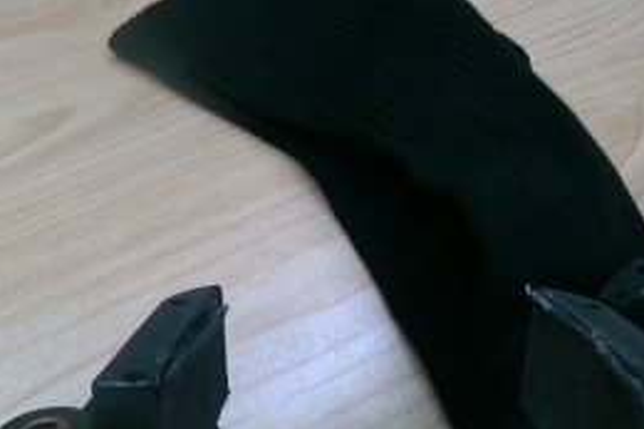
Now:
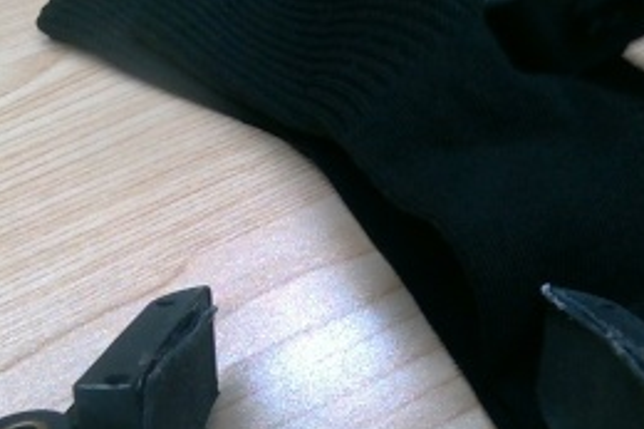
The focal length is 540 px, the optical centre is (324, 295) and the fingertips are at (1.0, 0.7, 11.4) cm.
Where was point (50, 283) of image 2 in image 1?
[61, 326]
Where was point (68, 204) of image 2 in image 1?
[75, 255]
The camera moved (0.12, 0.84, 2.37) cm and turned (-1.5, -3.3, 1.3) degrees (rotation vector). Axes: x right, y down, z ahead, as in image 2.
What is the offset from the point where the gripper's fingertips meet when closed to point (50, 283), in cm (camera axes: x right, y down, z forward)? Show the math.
Same point in image 1: (61, 326)
Lens distortion: small
With the camera's turn undone = (61, 326) rotated by (1.5, 3.3, -1.3) degrees = (99, 317)
Shift in x = 99 - 50 = 49 px
Pixels from centre = 99 - 324 = -225 px
Depth = (focal length * move right - pixels from centre * move ahead) / shift = (540 * 0.12 - (-225) * 2.37) / 49 = (64.8 - (-533.25)) / 49 = 598.05 / 49 = 12.2 cm
Right of the camera = (x - centre x) * depth / focal length = (50 - 324) * 12.2 / 540 = -6.2 cm
Down from the camera = (y - centre y) * depth / focal length = (283 - 295) * 12.2 / 540 = -0.3 cm
From the fingertips = (right, down, depth) - fingertips = (-6.2, -0.3, 12.2) - (1.0, 0.7, 11.4) = (-7.2, -1.0, 0.8) cm
Between the fingers? no
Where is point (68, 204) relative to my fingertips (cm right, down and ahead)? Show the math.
Same point in image 1: (75, 255)
Lens distortion: small
With the camera's turn undone = (75, 255) rotated by (1.5, 3.3, -1.3) degrees = (110, 247)
Shift in y = 247 - 204 = 43 px
Pixels from centre = 247 - 295 = -48 px
Depth = (focal length * move down - pixels from centre * move ahead) / shift = (540 * 0.84 - (-48) * 2.37) / 43 = (453.6 - (-113.76)) / 43 = 567.36 / 43 = 13.2 cm
Right of the camera = (x - centre x) * depth / focal length = (68 - 324) * 13.2 / 540 = -6.3 cm
Down from the camera = (y - centre y) * depth / focal length = (204 - 295) * 13.2 / 540 = -2.2 cm
From the fingertips = (right, down, depth) - fingertips = (-6.3, -2.2, 13.2) - (1.0, 0.7, 11.4) = (-7.3, -2.9, 1.8) cm
Between the fingers? no
